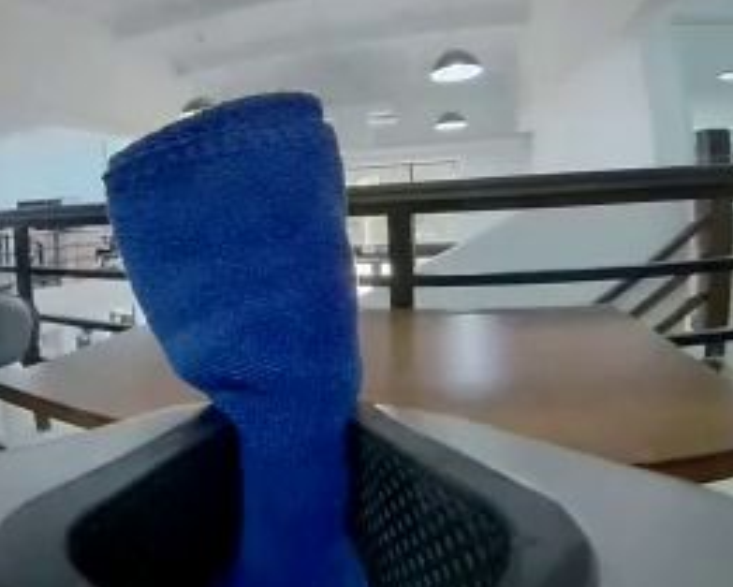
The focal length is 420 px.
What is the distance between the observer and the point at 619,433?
428 mm

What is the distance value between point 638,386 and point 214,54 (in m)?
6.19

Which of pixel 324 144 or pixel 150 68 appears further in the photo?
pixel 150 68

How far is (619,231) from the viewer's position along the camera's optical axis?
2217 millimetres

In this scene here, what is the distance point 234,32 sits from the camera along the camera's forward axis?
467.7 centimetres

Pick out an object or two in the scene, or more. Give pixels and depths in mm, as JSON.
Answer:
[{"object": "rolled strip", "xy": [242, 321], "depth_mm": 91}]

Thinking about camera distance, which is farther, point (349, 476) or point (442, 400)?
point (442, 400)

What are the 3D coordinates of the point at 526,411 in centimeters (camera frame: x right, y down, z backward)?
(18.7, 14.0, -50.4)

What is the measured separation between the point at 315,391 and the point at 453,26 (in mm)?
6111

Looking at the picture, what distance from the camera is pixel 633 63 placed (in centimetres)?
300.3

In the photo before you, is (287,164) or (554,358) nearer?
(287,164)

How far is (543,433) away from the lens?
44.9 centimetres

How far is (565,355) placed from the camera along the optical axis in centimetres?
66.6

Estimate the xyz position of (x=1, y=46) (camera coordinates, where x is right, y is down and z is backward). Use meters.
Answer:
(-4.373, -2.804, -3.383)

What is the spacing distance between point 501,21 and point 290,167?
6.24 meters

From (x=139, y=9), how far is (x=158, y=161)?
5746mm

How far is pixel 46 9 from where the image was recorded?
3224 millimetres

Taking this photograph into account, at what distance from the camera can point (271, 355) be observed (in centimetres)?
9.3
